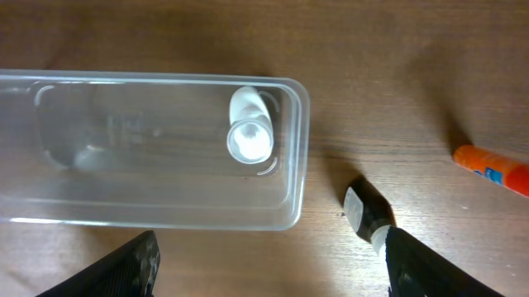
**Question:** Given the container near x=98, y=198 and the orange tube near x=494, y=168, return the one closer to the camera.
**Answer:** orange tube

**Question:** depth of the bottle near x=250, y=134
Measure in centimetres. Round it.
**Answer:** 19

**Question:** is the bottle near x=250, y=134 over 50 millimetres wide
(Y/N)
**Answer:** N.

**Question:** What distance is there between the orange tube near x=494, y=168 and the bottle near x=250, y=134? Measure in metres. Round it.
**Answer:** 0.25

